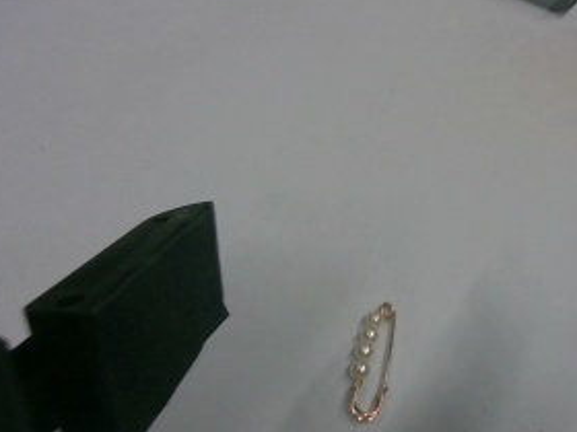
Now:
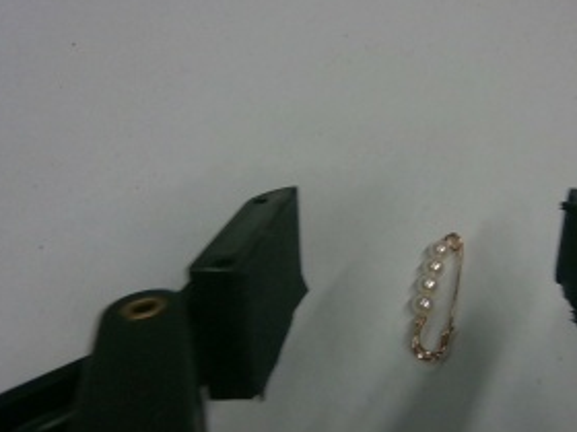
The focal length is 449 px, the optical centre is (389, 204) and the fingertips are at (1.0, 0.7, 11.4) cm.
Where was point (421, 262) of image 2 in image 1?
[358, 331]
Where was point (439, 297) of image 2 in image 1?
[374, 361]
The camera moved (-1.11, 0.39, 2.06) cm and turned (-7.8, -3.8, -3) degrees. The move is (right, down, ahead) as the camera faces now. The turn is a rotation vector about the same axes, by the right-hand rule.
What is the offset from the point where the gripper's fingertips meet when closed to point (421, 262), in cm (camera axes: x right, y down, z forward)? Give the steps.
Same point in image 1: (358, 331)
Lens distortion: small
Without the rotation = (358, 331) rotated by (7.8, 3.8, 3) degrees = (383, 266)
Parallax in x = 383 − 421 = -38 px
Pixels from centre = 383 − 389 = -6 px
Depth = (focal length × move right − pixels from centre × move ahead) ÷ parallax = (449 × (-1.11) − (-6) × 2.06) ÷ (-38) = (-498.39 − (-12.36)) ÷ (-38) = -486.03 ÷ (-38) = 12.8 cm
Right of the camera = (x − centre x) × depth ÷ focal length = (421 − 389) × 12.8 ÷ 449 = 0.9 cm
Down from the camera = (y − centre y) × depth ÷ focal length = (262 − 204) × 12.8 ÷ 449 = 1.7 cm
From the fingertips = (right, down, depth) − fingertips = (0.9, 1.7, 12.8) − (1.0, 0.7, 11.4) = (-0.1, 1.0, 1.4) cm
Between the fingers? maybe
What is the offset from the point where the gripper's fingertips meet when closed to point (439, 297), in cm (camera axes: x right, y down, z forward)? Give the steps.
Same point in image 1: (374, 361)
Lens distortion: small
Without the rotation = (374, 361) rotated by (7.8, 3.8, 3) degrees = (397, 295)
Parallax in x = 397 − 439 = -42 px
Pixels from centre = 397 − 389 = 8 px
Depth = (focal length × move right − pixels from centre × move ahead) ÷ parallax = (449 × (-1.11) − 8 × 2.06) ÷ (-42) = (-498.39 − 16.48) ÷ (-42) = -514.87 ÷ (-42) = 12.3 cm
Right of the camera = (x − centre x) × depth ÷ focal length = (439 − 389) × 12.3 ÷ 449 = 1.4 cm
Down from the camera = (y − centre y) × depth ÷ focal length = (297 − 204) × 12.3 ÷ 449 = 2.5 cm
From the fingertips = (right, down, depth) − fingertips = (1.4, 2.5, 12.3) − (1.0, 0.7, 11.4) = (0.4, 1.8, 0.9) cm
Between the fingers? no
